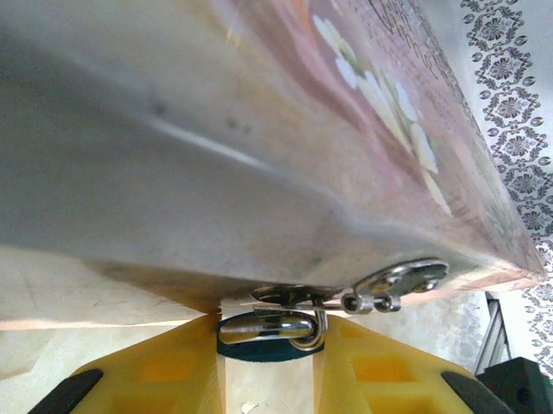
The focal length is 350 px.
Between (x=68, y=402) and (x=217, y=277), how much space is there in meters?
0.030

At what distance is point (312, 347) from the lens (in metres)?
0.078

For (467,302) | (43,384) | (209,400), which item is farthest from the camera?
(467,302)

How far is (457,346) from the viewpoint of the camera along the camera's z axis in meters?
0.424

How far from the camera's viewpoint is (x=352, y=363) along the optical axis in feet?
0.224

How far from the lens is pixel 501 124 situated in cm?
54.6

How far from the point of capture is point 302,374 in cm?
21.1

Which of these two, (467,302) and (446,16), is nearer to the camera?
(467,302)

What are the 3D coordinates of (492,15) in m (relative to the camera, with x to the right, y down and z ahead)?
(0.321, -0.285, 0.523)

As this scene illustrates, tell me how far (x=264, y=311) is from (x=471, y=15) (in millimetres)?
636

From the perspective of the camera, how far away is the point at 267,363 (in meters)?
0.191

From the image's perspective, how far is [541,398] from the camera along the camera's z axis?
6.07 inches

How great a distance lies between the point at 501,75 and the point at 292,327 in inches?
24.10

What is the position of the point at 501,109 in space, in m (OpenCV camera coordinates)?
(0.347, -0.150, 0.541)

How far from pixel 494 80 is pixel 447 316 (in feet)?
1.219

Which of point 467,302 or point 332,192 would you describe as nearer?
point 332,192

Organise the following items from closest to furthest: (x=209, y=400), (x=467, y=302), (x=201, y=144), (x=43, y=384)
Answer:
(x=201, y=144), (x=209, y=400), (x=43, y=384), (x=467, y=302)

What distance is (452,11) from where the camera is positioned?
552 mm

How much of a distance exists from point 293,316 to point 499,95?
606 mm

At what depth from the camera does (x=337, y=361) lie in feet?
0.224

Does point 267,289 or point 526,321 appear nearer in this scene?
point 267,289

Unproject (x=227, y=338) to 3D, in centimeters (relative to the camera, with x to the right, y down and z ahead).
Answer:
(-1.0, 2.8, 7.4)
